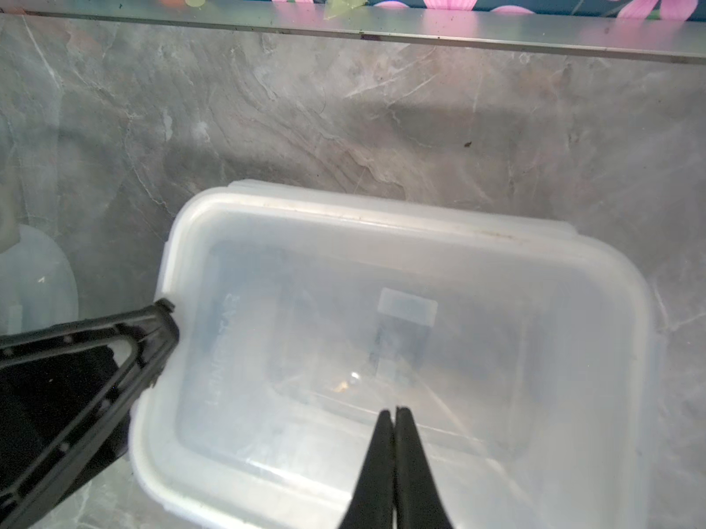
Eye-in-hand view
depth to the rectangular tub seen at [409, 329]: 168 mm.
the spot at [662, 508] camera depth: 129 mm.
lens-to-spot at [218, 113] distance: 223 mm.
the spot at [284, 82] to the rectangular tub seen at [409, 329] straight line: 178 mm.
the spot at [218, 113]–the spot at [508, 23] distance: 203 mm.
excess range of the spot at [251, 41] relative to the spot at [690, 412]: 93 mm.
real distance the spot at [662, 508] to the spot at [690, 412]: 46 mm.
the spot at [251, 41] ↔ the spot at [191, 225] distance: 142 mm.
